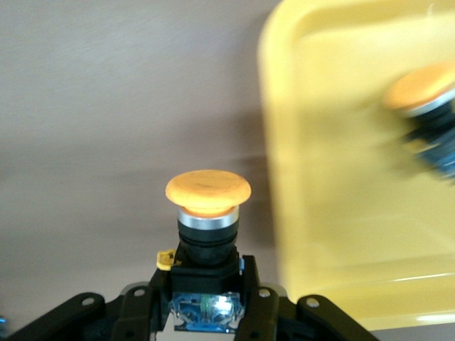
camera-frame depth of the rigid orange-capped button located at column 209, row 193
117 mm

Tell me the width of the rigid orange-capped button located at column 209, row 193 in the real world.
38 mm

